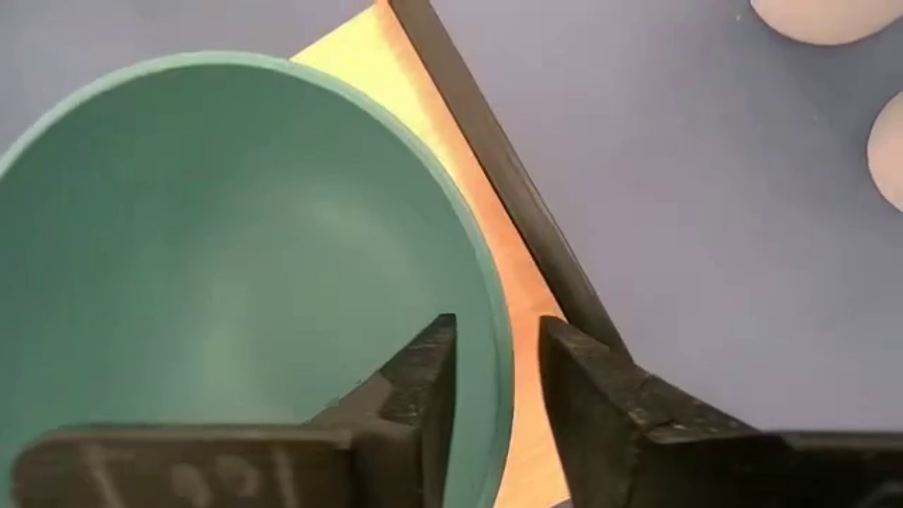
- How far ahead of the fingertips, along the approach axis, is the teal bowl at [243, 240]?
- 46 millimeters
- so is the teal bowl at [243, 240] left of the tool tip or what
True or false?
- true
